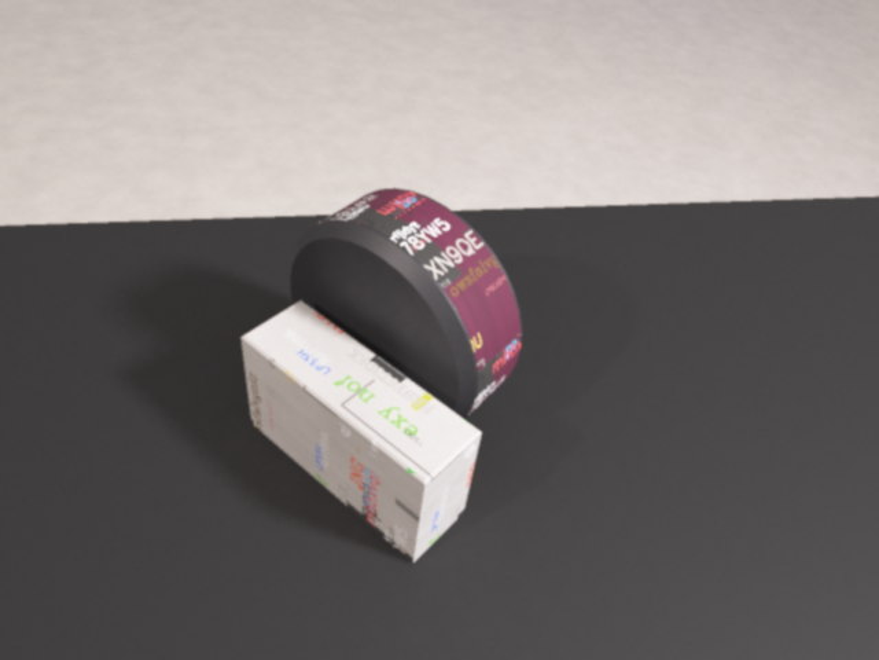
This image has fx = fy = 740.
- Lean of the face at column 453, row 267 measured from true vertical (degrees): 60
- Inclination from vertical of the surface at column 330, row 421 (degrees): 0
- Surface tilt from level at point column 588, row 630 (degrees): 0
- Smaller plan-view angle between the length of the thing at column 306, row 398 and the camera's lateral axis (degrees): 41
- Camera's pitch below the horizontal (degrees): 45
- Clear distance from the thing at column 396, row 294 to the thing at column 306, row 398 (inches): 0.2
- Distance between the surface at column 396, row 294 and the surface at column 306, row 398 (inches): 1.7
